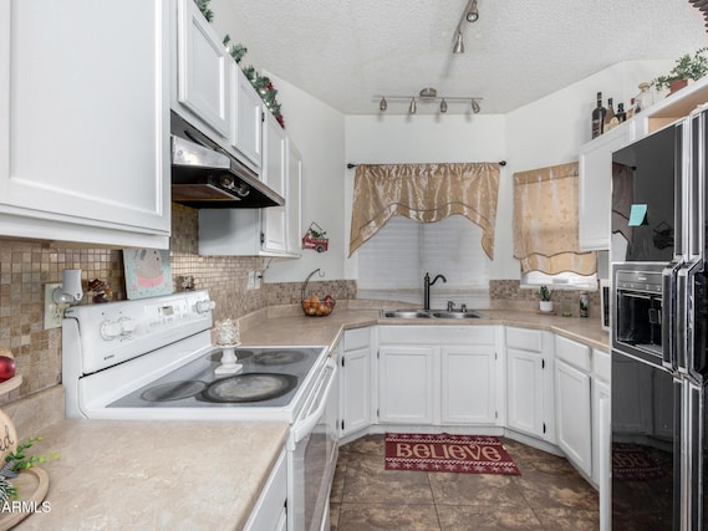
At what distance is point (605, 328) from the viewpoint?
7.31 feet

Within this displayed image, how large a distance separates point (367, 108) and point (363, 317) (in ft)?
6.08

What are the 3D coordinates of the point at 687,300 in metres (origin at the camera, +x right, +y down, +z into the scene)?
(0.95, 0.10, 1.08)

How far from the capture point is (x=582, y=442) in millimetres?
2167

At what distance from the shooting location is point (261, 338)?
82.3 inches

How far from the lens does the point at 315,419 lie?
110cm

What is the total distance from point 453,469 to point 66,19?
266 centimetres

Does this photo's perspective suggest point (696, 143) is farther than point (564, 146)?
No

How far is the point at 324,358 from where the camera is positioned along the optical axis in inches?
65.1

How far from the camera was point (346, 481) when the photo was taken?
227 centimetres

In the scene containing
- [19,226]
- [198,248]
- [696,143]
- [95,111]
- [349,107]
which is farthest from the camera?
[349,107]

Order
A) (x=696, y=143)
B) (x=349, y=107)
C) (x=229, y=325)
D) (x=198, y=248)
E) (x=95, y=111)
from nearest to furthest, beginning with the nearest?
(x=95, y=111)
(x=696, y=143)
(x=229, y=325)
(x=198, y=248)
(x=349, y=107)

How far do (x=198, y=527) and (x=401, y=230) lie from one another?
310 cm

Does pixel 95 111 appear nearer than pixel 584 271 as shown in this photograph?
Yes

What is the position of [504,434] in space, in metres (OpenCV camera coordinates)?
(1.12, 1.26, 2.84)

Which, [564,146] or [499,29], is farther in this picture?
[564,146]

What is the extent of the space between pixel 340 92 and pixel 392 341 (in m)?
2.05

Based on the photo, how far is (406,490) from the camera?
85.7 inches

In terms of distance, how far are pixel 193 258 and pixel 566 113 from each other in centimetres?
292

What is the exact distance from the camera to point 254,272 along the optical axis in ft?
8.83

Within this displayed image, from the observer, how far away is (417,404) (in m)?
2.86

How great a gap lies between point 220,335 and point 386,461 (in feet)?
5.28

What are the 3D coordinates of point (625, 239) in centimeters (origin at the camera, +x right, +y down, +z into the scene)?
(104, -10, 146)
